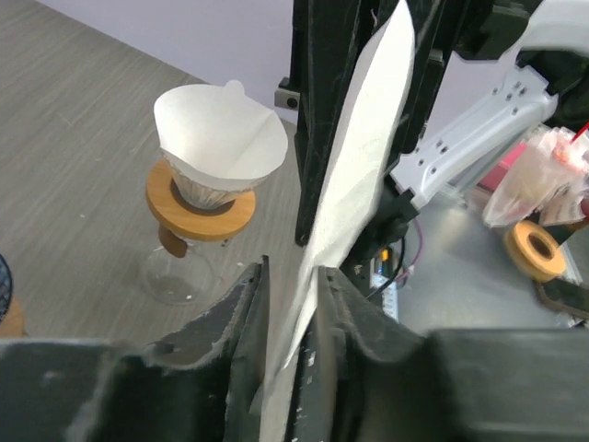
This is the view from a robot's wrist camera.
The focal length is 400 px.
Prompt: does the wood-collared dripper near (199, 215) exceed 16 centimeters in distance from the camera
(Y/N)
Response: Y

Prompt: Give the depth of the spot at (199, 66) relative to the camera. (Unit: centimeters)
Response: ~74.3 centimeters

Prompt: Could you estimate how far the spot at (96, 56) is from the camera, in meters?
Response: ~0.656 meters

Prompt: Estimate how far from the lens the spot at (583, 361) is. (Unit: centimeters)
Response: ~3.2 centimeters

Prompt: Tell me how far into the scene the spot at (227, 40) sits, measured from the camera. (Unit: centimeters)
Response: ~71.1 centimeters

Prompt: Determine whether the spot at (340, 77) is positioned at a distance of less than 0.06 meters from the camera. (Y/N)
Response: N

